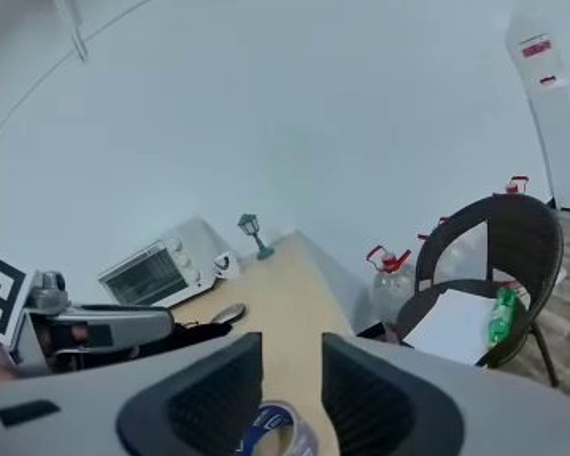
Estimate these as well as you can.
Measured from the camera, the spot at pixel column 143, row 205 is 1017 mm away.
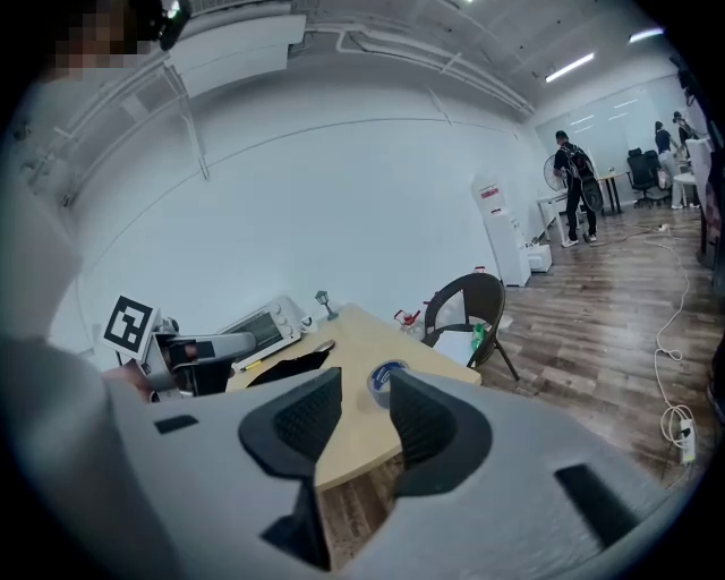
Measured from the camera, the spot at pixel column 496, row 225 is 1552 mm away.
